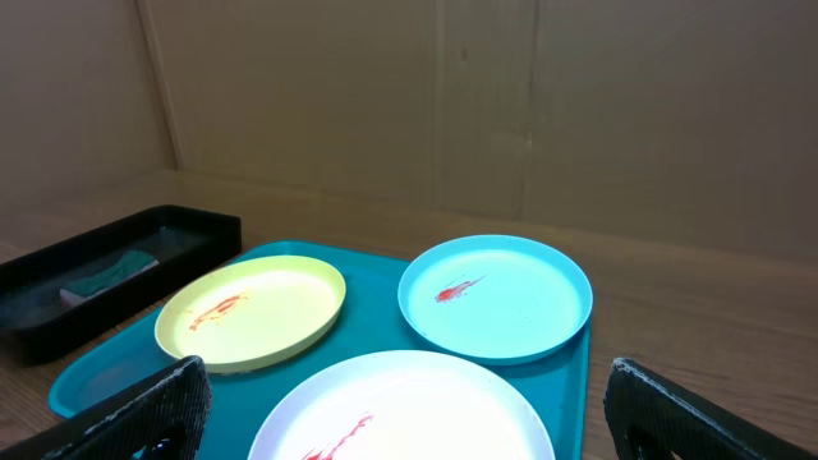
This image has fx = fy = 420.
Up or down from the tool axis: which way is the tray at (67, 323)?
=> It's down.
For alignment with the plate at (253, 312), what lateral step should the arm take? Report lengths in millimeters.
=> For the plate at (253, 312): 163 mm left.
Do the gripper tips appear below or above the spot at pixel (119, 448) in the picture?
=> The gripper tips appear above the spot at pixel (119, 448) in the picture.
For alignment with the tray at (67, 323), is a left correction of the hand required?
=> yes
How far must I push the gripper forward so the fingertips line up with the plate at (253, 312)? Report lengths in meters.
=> 0.290 m in the pointing direction.
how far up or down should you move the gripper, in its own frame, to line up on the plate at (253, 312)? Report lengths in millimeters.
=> Shift 193 mm down.
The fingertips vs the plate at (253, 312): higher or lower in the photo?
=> The fingertips are lower in the photo.
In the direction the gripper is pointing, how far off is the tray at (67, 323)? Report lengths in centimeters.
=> About 24.5 cm.
